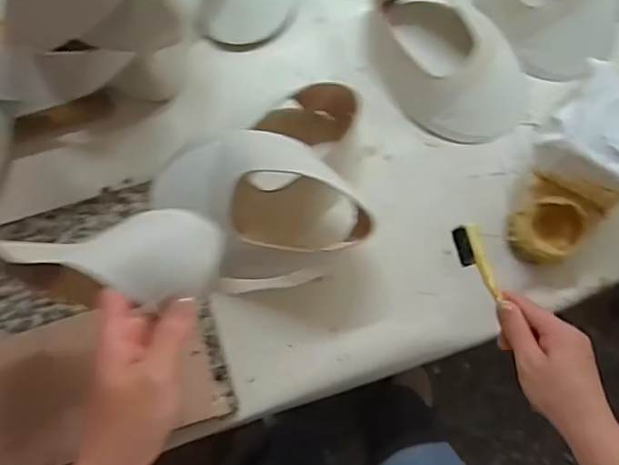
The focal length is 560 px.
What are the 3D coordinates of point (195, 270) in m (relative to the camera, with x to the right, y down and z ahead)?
(-0.080, 0.027, 0.396)

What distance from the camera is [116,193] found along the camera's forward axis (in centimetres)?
65.9

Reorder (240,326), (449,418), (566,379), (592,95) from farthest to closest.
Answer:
(449,418) > (240,326) > (592,95) > (566,379)

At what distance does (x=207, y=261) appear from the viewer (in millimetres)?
402

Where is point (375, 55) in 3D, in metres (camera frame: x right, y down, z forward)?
(0.081, -0.214, 0.673)

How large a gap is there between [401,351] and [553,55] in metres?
0.425

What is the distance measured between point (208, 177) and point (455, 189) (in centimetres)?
30.1

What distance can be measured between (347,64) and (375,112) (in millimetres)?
77

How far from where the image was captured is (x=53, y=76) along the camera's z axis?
1.973ft

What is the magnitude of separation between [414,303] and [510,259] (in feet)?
0.415

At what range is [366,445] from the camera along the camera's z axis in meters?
1.295

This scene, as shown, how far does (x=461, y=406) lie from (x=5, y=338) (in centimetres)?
106.8

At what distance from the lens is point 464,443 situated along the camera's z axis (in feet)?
4.457

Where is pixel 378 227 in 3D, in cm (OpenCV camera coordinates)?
(8.6, -0.7, 68.8)

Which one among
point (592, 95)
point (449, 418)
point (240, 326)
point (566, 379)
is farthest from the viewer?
point (449, 418)

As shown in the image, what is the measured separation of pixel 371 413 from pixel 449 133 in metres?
0.823

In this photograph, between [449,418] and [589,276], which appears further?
[449,418]

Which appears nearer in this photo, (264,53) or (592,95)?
(592,95)

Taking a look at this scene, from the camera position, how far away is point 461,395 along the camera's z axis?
53.60 inches

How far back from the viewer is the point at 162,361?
1.194 ft

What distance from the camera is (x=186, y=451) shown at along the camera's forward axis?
893 mm

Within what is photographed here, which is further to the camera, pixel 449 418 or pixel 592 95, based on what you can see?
pixel 449 418

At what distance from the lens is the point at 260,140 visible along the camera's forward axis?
1.979 ft
